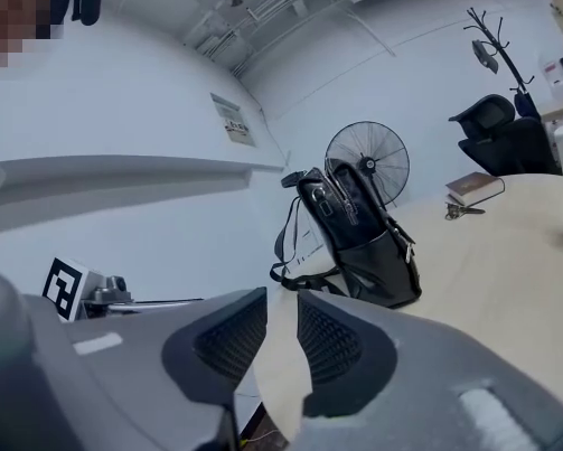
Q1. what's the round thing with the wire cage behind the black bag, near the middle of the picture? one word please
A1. fan

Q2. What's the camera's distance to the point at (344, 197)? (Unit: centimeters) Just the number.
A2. 26.5

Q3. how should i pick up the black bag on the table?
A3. grip it firmly by the top and lift it slowly, keeping the loose strap from snagging on anything.

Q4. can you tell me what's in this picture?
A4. a gripper is reaching toward a black bag on a pale table, with keys, a brown book-like item, a fan, a black chair and a coat rack around a white-walled room.

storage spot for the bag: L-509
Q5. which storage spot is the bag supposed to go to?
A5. the bag should go to storage spot L-509.

